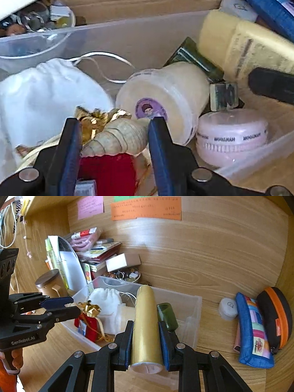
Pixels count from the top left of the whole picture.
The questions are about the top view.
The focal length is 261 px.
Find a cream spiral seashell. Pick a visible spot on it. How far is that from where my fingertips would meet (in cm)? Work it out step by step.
Where the fingertips would meet: pixel (116, 128), depth ≈ 13.1 cm
Cream spiral seashell: pixel (116, 135), depth ≈ 11.9 cm
Ahead = object depth − fingertip depth = 11.9 − 13.1 = -1.2 cm
Right of the fingertips ≈ 0.0 cm
Down from the fingertips ≈ 0.0 cm
Distance = √(ahead² + right² + down²) = √((-1.2)² + 0.0² + 0.0²) = 1.2 cm
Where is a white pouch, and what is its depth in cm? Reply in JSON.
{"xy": [49, 95], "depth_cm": 19.8}
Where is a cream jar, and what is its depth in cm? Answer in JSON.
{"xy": [163, 95], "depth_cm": 18.1}
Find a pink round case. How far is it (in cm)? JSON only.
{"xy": [231, 133], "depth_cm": 16.9}
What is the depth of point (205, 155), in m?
0.182
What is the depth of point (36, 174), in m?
0.080
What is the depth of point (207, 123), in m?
0.189
